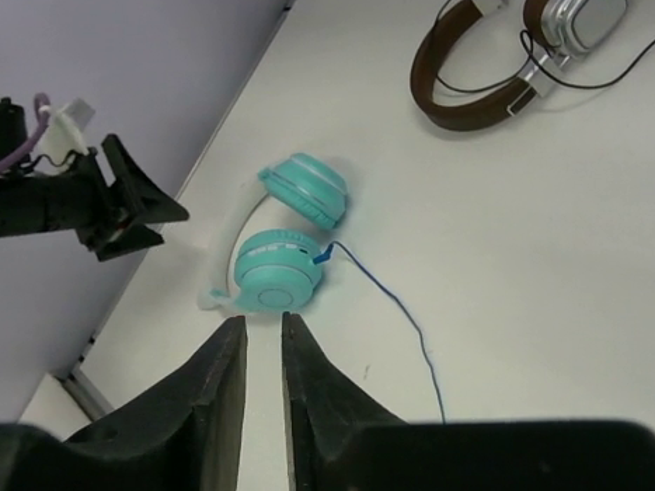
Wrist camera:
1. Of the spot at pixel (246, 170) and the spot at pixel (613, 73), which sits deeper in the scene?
The spot at pixel (246, 170) is deeper.
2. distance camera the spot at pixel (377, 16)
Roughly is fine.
It's about 70 cm away.
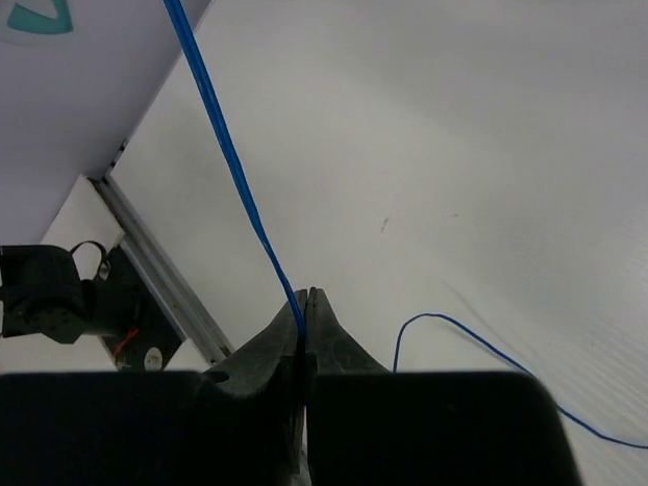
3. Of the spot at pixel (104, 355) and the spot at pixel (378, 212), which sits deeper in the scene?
The spot at pixel (104, 355) is deeper.
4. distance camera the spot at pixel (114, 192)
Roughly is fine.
It's about 60 cm away.
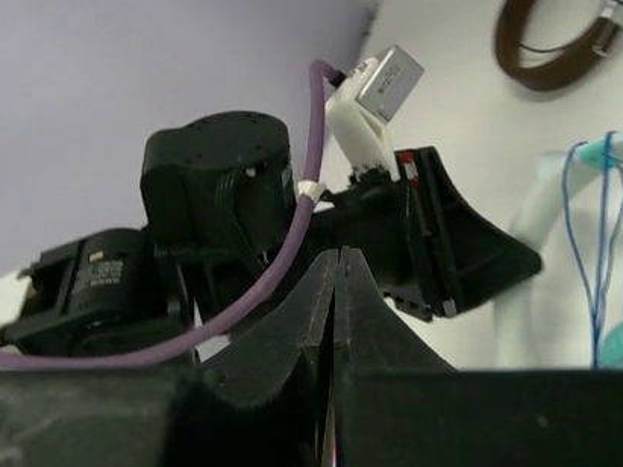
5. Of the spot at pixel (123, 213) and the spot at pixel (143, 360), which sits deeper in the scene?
The spot at pixel (123, 213) is deeper.
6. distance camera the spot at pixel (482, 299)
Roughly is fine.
It's about 35 cm away.
